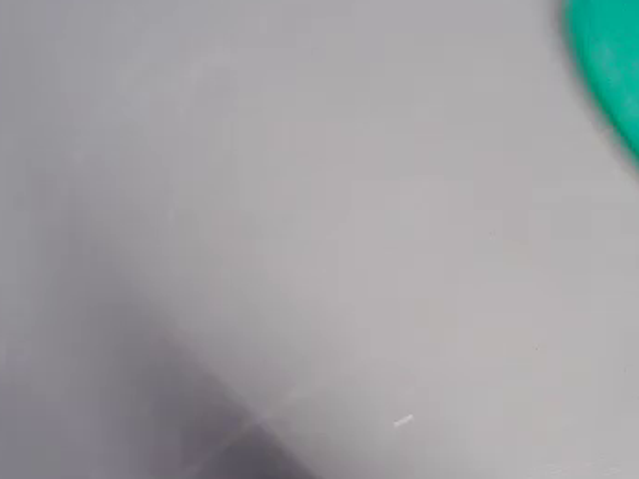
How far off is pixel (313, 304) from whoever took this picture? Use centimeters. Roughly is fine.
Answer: around 9cm
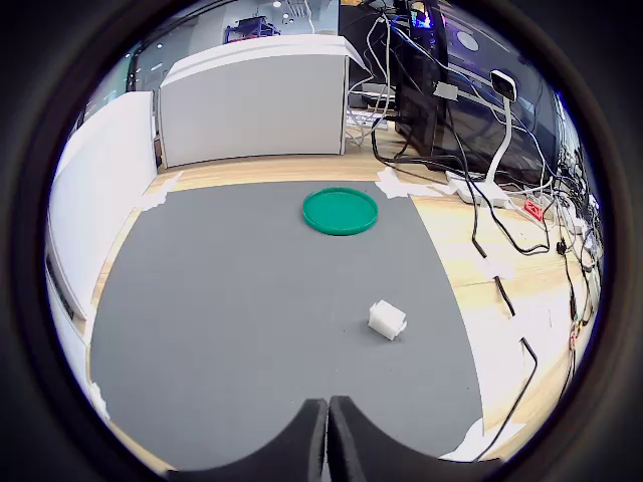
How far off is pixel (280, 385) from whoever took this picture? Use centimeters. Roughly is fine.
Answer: around 18cm
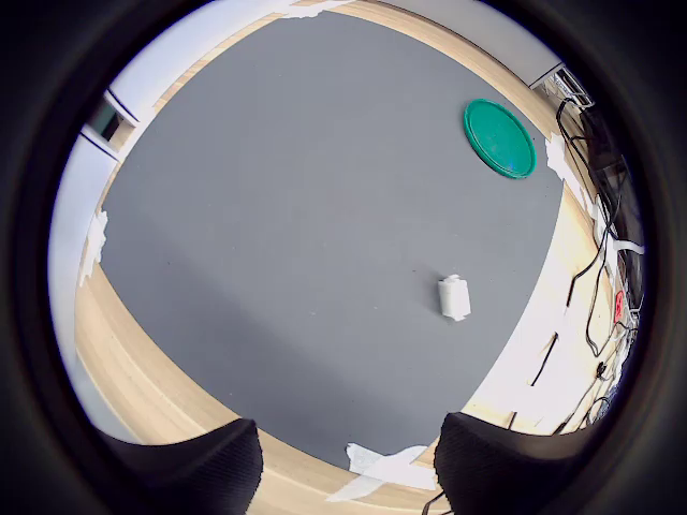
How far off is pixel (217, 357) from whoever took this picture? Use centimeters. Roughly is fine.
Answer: around 19cm
